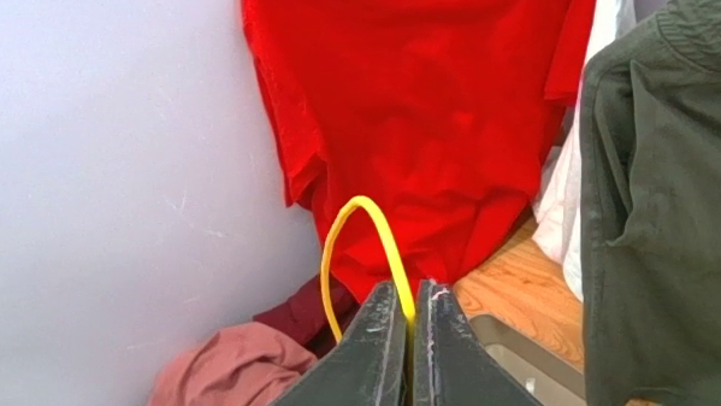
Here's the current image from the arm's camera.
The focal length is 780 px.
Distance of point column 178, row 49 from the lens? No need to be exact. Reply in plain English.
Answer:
I'd say 85 cm.
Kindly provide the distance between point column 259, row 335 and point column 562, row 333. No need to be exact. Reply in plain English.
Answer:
My estimate is 36 cm.
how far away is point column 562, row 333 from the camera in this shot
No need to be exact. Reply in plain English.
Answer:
It's about 89 cm away.
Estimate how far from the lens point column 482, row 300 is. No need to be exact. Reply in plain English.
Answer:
The camera is 97 cm from point column 482, row 300.
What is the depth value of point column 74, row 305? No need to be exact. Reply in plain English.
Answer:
88 cm or so.
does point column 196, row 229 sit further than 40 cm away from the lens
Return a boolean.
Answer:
True
